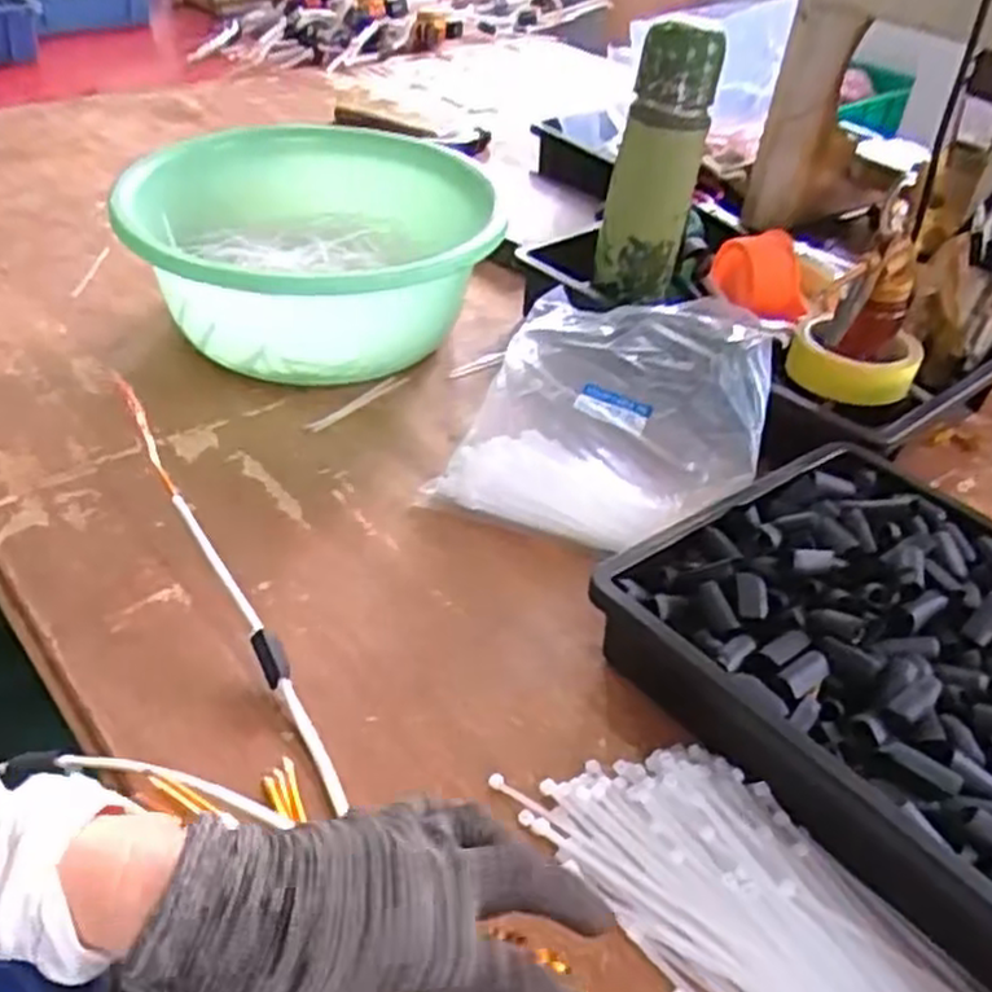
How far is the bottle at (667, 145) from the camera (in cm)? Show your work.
Opposite edges: (689, 20), (625, 304)
Actual size ≈ 22.9 cm
Size in the image = sqrt((689 - 625)^2 + (304 - 20)^2) = 291 px
Focal length ≈ 910 px
Distance from the camera = focal length * actual size / size in the image = 910 * 22.9 / 291 = 71.6 cm
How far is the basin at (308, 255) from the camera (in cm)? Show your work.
Opposite edges: (110, 225), (506, 225)
Actual size ≈ 33.4 cm
Size in the image = 506 - 110 = 396 px
Distance from the camera = focal length * actual size / size in the image = 910 * 33.4 / 396 = 76.8 cm
